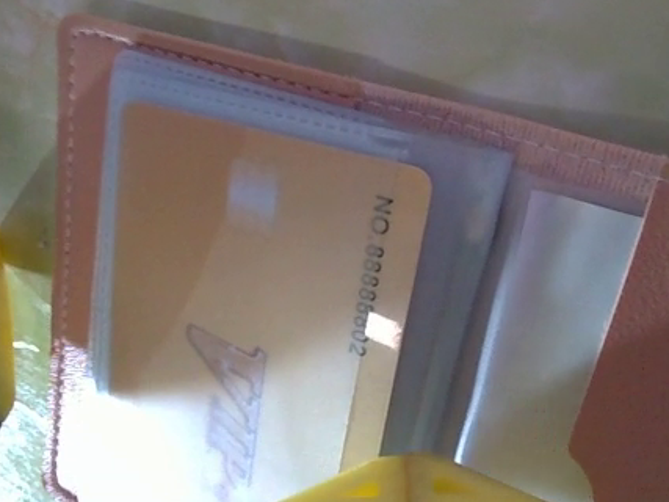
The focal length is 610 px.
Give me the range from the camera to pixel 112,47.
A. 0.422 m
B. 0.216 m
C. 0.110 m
C
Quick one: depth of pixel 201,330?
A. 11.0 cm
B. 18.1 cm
A
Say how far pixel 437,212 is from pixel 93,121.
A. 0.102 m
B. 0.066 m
B
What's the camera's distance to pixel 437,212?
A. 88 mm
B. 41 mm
A
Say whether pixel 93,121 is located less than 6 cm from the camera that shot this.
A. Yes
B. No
B
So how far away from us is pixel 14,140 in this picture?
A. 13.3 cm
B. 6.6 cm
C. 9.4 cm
A
